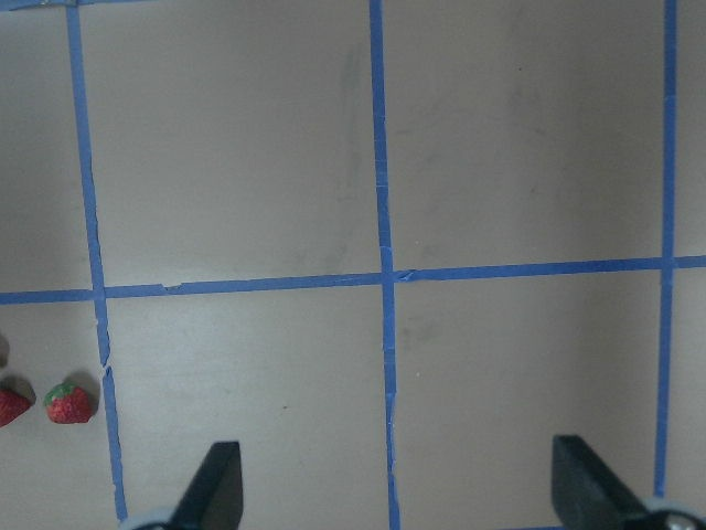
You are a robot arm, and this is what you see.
1. Does the small red strawberry at column 67, row 402 sit on the left-hand side of the gripper in this picture? (Y/N)
Y.
2. Suppose you drive the end effector forward by 0.17 m. Would you still come up short of the small red strawberry at column 67, row 402? (Y/N)
Y.
